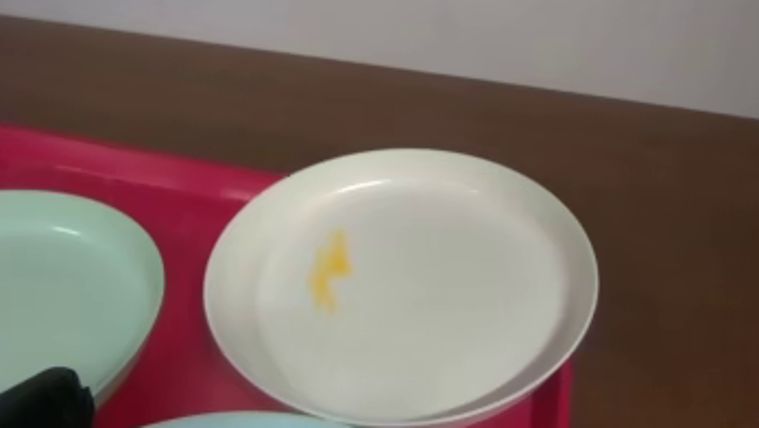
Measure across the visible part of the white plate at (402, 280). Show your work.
Physical size ≈ 18.3 cm
Edge pixels: (206, 292), (596, 292)
Size in pixels = 596 - 206 = 390 px
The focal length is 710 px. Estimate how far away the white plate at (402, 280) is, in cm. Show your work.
Distance = focal length · physical size / size in pixels = 710 · 18.3 / 390 = 33.3 cm
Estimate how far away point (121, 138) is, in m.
0.490
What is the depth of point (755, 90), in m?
0.601
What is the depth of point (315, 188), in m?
0.400
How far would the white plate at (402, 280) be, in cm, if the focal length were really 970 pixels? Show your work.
Distance = focal length · physical size / size in pixels = 970 · 18.3 / 390 = 45.5 cm
